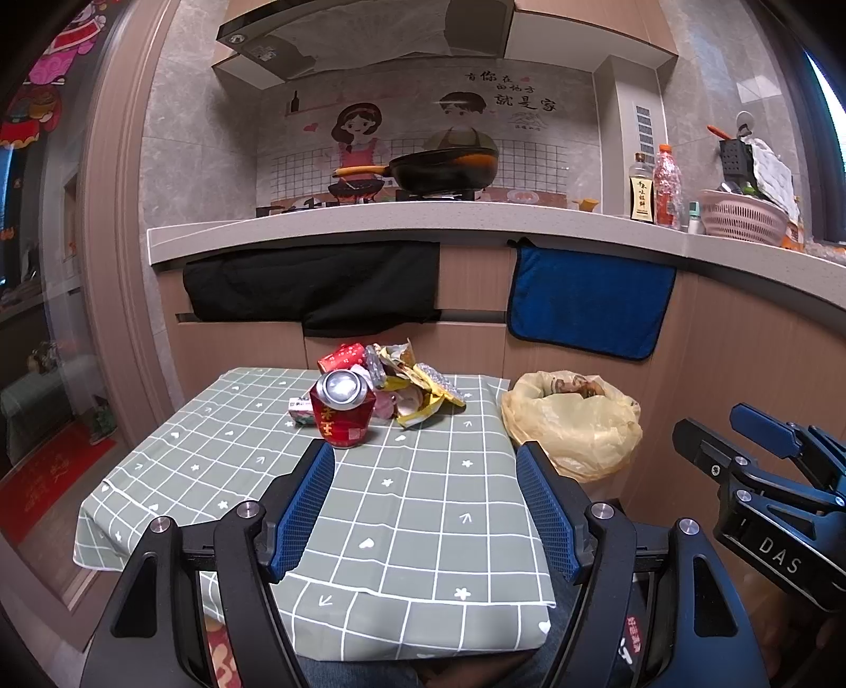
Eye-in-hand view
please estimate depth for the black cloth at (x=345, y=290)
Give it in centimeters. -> The black cloth at (x=345, y=290) sits about 63.4cm away.
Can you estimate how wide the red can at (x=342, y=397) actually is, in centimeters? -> Around 8.6cm across.
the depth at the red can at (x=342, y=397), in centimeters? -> The red can at (x=342, y=397) sits about 39.9cm away.
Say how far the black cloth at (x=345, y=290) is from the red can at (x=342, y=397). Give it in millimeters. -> Around 305mm.
